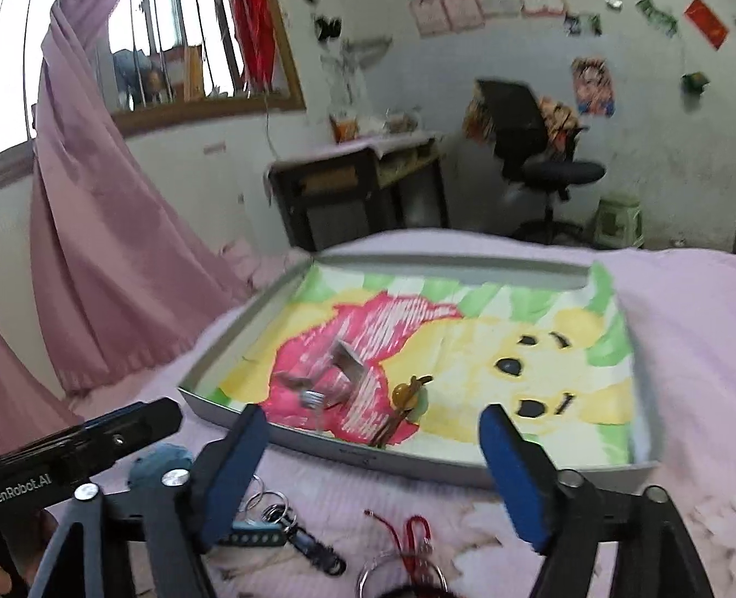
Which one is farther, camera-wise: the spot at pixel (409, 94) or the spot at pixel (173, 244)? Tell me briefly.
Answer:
The spot at pixel (409, 94) is the farther one.
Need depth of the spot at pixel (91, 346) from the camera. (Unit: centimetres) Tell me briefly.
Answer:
Roughly 48.0 centimeters.
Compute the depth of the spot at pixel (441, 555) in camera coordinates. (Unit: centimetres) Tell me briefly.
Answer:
Its depth is about 13.5 centimeters.
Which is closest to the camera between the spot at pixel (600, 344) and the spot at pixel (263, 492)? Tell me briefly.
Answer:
It's the spot at pixel (263, 492).
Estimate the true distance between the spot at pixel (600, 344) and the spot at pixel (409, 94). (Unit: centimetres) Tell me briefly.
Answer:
I'd say 206.4 centimeters.
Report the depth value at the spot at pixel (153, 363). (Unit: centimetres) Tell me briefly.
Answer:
Estimated at 57.3 centimeters.
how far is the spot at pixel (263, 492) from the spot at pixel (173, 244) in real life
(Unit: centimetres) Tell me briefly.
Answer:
Estimated: 57.7 centimeters.
